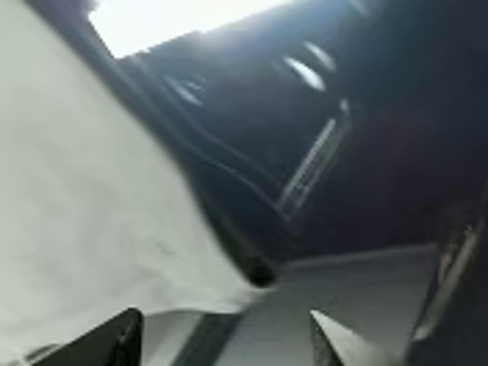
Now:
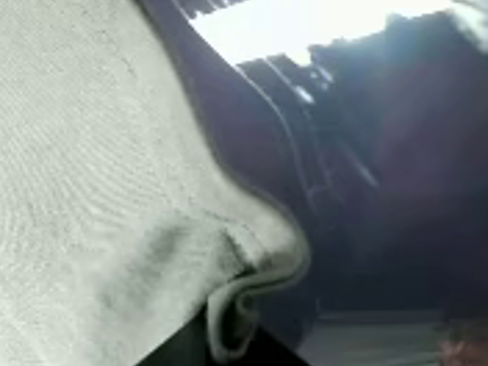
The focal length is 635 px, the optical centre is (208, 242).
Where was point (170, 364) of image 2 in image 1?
on the gripper
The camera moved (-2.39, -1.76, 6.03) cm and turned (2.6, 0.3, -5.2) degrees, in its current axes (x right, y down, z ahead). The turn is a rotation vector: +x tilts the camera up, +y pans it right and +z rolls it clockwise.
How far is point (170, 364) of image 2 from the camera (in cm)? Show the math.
Same point in image 1: it moves with the camera, so can't triangulate
Depth ≈ 12.7 cm
